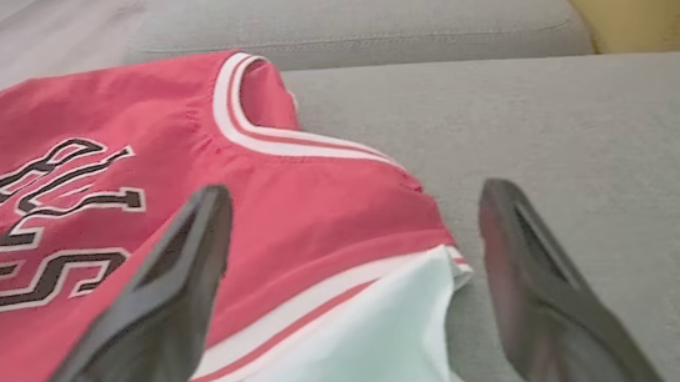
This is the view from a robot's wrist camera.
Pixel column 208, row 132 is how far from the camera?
Its depth is about 13.3 inches.

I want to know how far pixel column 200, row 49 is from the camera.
Around 27.8 inches.

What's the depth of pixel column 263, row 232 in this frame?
Around 10.3 inches.

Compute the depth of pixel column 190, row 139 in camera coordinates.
I'd estimate 13.0 inches.

